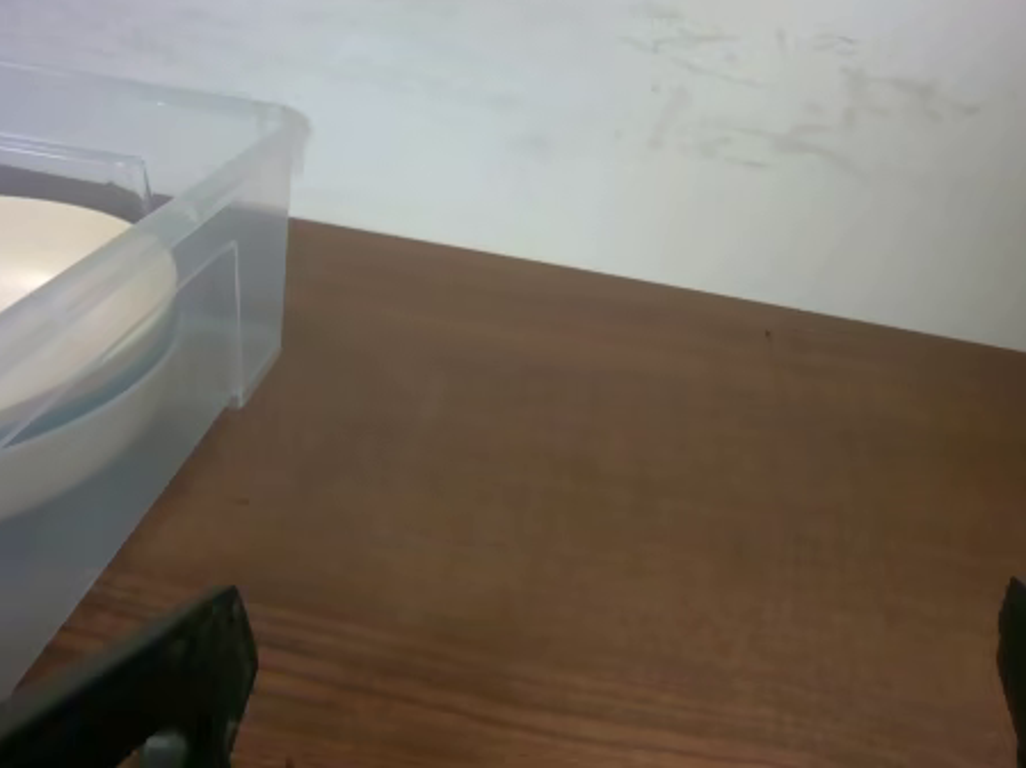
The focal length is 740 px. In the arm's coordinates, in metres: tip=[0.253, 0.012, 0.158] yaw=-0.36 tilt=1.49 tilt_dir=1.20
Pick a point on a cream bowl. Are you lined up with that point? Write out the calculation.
Cream bowl: at (21, 254)
Where the gripper would land if lowered vertically: below the image
Gap right in the image ≈ -0.280 m
Gap up in the image ≈ 0.273 m
Image right, in the arm's axes = (cos(yaw), sin(yaw)) = (cos(-0.36), sin(-0.36)) = (0.936, -0.352)
Image up, in the arm's axes = (-sin(yaw), cos(yaw)) = (0.352, 0.936)
Move = gap right × image right + gap up × image up = -0.280 × (0.936, -0.352) + 0.273 × (0.352, 0.936) = (-0.166, 0.354) m
Goal = tip + move = (0.253, 0.012) + (-0.166, 0.354) = (0.087, 0.366) m
Length of the move = √((-0.166)² + 0.354²) = 0.391 m
Lined up (within 0.02 m)? 0.391 ≥ 0.02, so no
